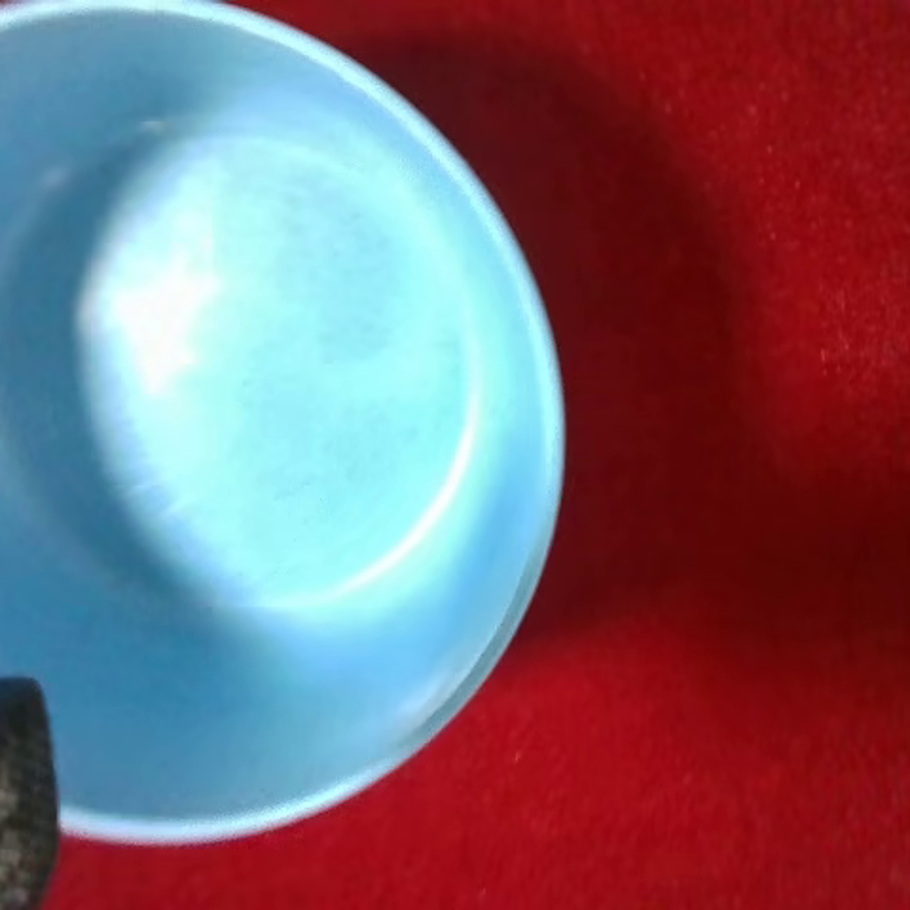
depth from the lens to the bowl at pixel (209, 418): 21.6 cm
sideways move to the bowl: left by 4.6 cm
